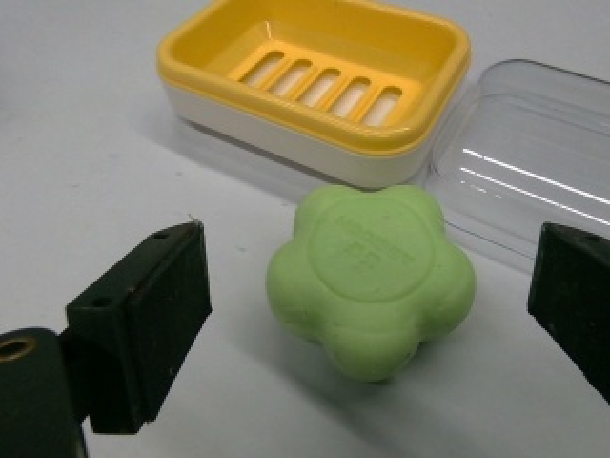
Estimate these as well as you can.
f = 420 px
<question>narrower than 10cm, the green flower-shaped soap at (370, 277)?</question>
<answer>Yes</answer>
